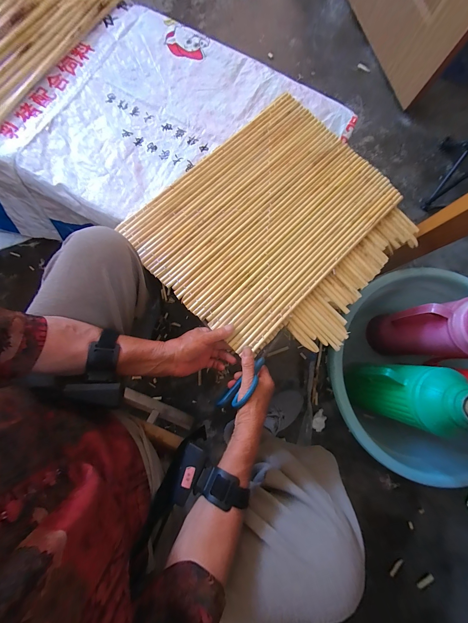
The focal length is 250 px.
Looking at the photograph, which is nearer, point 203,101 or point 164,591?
point 164,591

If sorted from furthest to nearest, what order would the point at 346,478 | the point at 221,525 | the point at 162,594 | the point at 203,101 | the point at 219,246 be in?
the point at 346,478, the point at 203,101, the point at 219,246, the point at 221,525, the point at 162,594

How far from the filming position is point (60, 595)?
165 mm

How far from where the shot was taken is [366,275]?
45.9 centimetres

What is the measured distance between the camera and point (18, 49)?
0.48 m

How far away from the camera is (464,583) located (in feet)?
2.08

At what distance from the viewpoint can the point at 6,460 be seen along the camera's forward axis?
186 millimetres

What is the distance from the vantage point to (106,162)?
1.538ft

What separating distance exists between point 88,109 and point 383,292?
795 mm

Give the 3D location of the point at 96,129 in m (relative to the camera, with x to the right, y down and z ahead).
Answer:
(-0.273, -0.360, 0.488)

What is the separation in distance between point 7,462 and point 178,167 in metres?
0.50

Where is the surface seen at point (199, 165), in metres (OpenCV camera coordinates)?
(-0.065, -0.277, 0.466)

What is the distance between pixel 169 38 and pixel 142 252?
19.27 inches

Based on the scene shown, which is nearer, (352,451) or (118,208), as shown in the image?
(118,208)

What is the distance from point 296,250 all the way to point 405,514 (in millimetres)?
785

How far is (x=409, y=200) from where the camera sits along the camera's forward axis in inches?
33.22

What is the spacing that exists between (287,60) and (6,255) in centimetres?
114.0

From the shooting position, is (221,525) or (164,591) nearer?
(164,591)

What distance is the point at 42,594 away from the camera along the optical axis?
15.7 cm

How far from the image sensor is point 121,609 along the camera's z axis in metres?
0.19

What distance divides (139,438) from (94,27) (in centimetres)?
82.0

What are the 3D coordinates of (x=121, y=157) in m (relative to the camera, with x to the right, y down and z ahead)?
(-0.218, -0.298, 0.476)

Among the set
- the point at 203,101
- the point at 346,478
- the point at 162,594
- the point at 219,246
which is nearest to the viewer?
the point at 162,594
